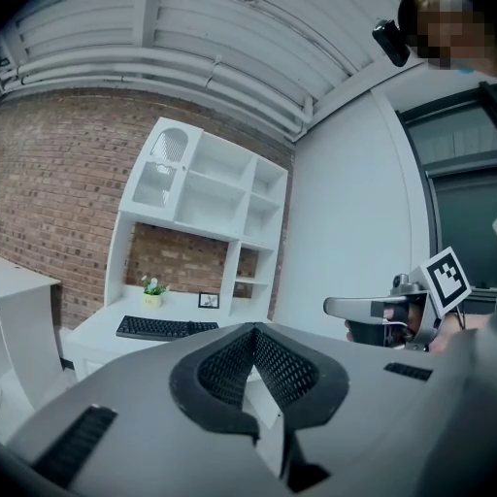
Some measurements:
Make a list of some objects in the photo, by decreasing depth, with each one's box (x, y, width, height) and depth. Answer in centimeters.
picture frame: [198, 292, 21, 17], 99.3 cm
white desk hutch: [64, 118, 223, 262], 75.9 cm
potted plant: [142, 276, 28, 33], 75.1 cm
black keyboard: [116, 315, 103, 27], 43.8 cm

